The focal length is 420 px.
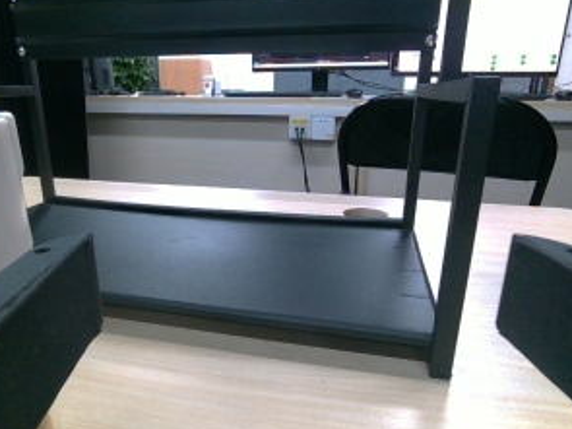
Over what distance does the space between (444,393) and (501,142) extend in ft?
2.73

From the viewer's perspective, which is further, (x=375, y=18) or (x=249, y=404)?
(x=375, y=18)

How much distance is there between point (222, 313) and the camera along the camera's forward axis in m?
0.23

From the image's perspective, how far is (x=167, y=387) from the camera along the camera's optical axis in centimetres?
19.1

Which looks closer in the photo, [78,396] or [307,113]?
[78,396]

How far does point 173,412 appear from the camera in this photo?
175 mm

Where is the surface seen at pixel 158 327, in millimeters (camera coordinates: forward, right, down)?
(240, -74, 65)

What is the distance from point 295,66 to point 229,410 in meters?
1.88

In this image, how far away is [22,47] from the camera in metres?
0.38

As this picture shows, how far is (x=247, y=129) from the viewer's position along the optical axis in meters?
1.67

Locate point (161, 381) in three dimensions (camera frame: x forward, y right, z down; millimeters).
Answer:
(194, -59, 79)

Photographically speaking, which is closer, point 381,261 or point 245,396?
point 245,396

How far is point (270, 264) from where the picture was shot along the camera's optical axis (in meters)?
0.30

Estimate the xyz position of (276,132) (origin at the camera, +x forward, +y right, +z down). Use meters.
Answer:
(1.651, -0.040, -0.316)

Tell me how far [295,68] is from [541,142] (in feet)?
4.07

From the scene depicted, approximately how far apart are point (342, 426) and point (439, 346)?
0.06 m

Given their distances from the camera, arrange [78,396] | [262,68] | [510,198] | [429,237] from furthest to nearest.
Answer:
[262,68] → [510,198] → [429,237] → [78,396]

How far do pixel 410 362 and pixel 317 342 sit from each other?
0.05 meters

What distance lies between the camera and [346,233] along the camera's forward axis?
14.50 inches

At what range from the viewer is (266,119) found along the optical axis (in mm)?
1643

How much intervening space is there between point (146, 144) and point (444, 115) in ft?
4.09

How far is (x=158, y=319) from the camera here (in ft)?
0.81

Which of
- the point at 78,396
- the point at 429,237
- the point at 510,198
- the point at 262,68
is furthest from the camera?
the point at 262,68
